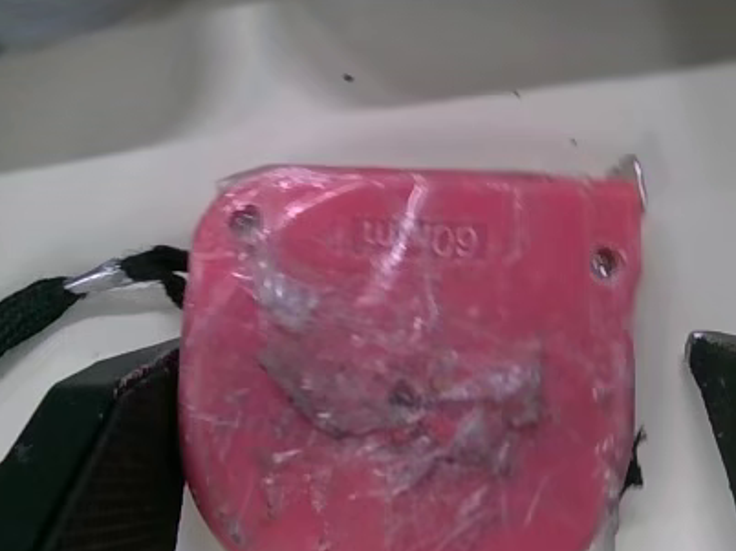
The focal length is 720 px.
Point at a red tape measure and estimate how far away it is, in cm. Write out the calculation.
Location: (412, 383)
Opposite edges: (182, 395), (632, 395)
Size in the image = 632 − 182 = 450 px
Actual size ≈ 5.3 cm
Depth = focal length × actual size ÷ size in the image = 720 × 5.3 ÷ 450 = 8.5 cm
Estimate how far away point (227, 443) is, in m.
0.083
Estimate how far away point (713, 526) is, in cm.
10.6
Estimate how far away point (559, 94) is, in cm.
11.0
